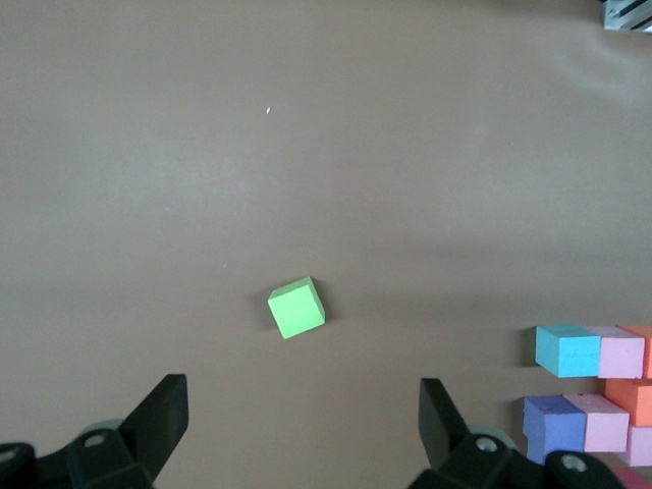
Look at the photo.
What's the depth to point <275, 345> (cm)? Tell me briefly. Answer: In camera coordinates, point <275, 345> has a depth of 61 centimeters.
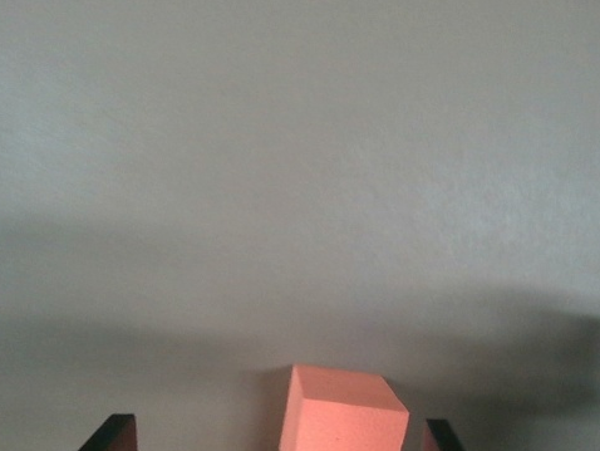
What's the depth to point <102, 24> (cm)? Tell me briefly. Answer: In camera coordinates, point <102, 24> has a depth of 30 centimeters.
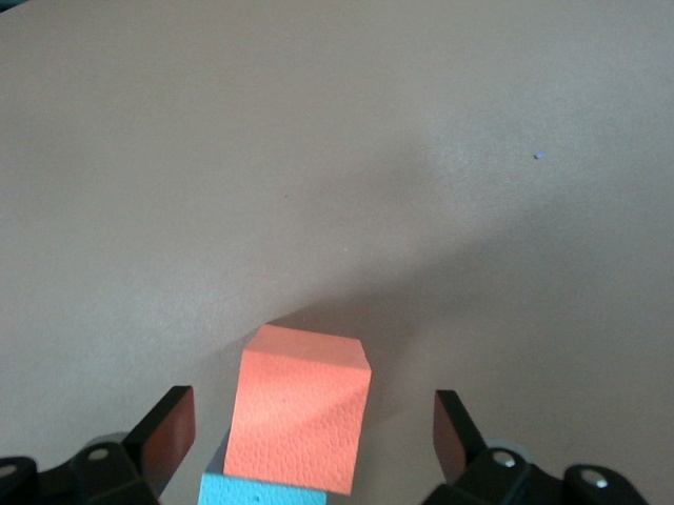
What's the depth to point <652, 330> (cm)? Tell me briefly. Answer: In camera coordinates, point <652, 330> has a depth of 25 centimeters.
